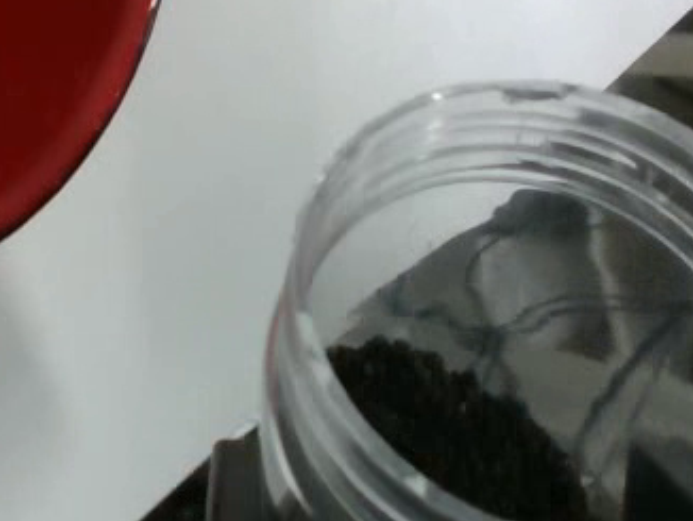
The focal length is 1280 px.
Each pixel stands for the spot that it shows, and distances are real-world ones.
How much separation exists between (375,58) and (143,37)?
18.1 cm

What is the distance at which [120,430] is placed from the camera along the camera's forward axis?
35.7 cm

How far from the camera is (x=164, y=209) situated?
0.358m

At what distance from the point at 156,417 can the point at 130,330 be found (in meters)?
0.030

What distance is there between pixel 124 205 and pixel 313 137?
0.084m

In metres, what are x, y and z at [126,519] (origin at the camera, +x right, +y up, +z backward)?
(-0.064, -0.075, -0.365)

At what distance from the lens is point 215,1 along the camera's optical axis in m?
0.362

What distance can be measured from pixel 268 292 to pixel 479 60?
13.5 cm

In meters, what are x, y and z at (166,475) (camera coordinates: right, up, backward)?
(-0.053, -0.064, -0.377)

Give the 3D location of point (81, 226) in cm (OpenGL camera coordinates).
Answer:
(-6.9, 0.9, -33.3)

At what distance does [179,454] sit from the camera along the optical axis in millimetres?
379

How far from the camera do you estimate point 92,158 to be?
33.3cm

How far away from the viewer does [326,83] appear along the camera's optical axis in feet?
1.341

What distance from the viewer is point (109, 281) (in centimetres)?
34.5

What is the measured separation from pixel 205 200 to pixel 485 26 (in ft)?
0.518

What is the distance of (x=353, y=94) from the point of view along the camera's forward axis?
16.59 inches

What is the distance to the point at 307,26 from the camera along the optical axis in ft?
1.300

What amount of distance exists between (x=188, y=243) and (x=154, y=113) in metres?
0.040
